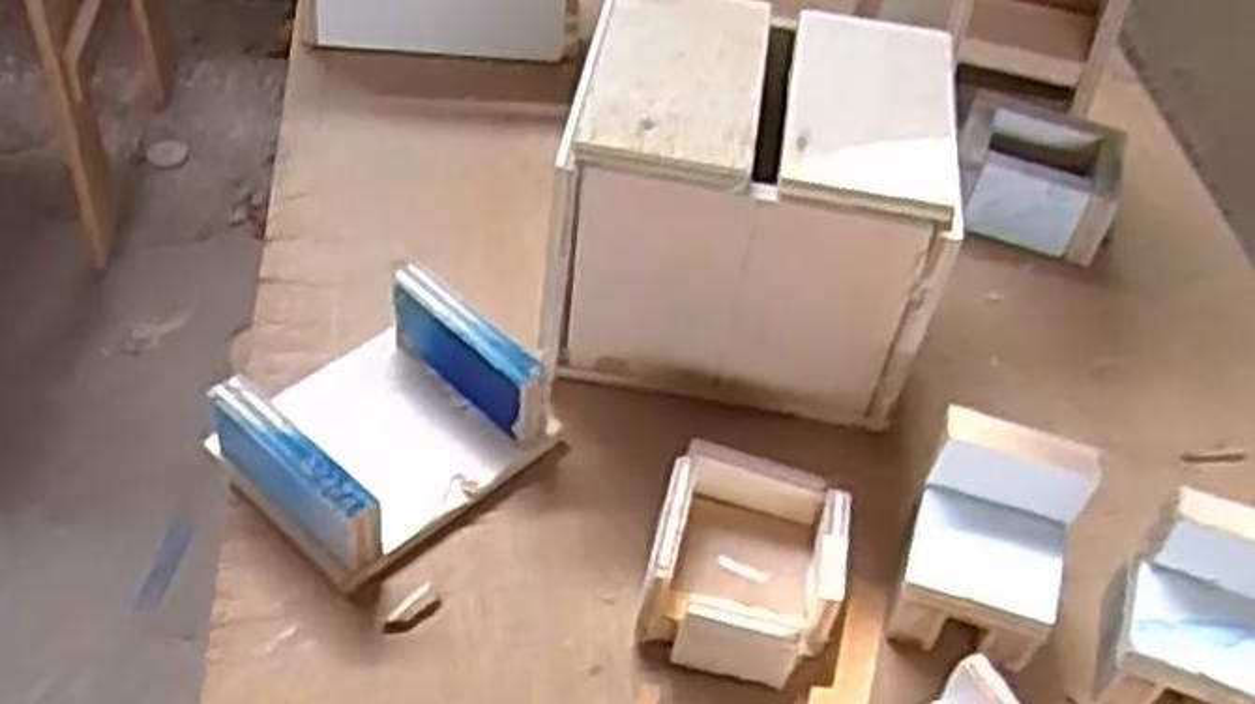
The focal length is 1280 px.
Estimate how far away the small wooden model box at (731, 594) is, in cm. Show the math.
Edge pixels: (779, 463), (718, 674)
True size ≈ 8.7 cm
Size in the image = √((779 - 718)² + (674 - 463)²) = 220 px
Distance from the camera = focal length · true size / size in the image = 1280 · 8.7 / 220 = 50.6 cm
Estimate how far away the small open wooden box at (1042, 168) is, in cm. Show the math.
Edge pixels: (959, 155), (1118, 202)
True size ≈ 9.1 cm
Size in the image = √((1118 - 959)² + (202 - 155)²) = 166 px
Distance from the camera = focal length · true size / size in the image = 1280 · 9.1 / 166 = 70.2 cm
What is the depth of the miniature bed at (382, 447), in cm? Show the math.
Edge pixels: (256, 507), (504, 332)
True size ≈ 12.7 cm
Size in the image = √((504 - 256)² + (507 - 332)²) = 304 px
Distance from the camera = focal length · true size / size in the image = 1280 · 12.7 / 304 = 53.5 cm
